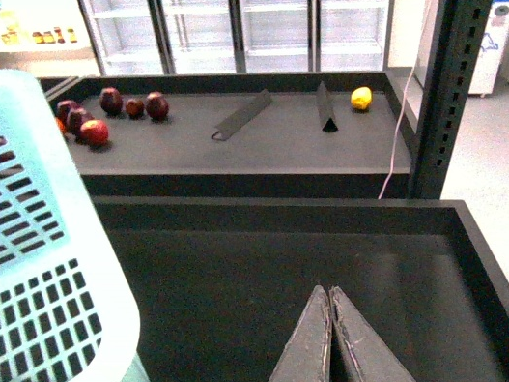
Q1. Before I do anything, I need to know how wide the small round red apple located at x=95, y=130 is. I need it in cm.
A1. about 7.7 centimetres

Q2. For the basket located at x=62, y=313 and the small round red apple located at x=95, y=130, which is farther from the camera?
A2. the small round red apple

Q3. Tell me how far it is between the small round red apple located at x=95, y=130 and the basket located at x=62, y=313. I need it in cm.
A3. about 88.5 centimetres

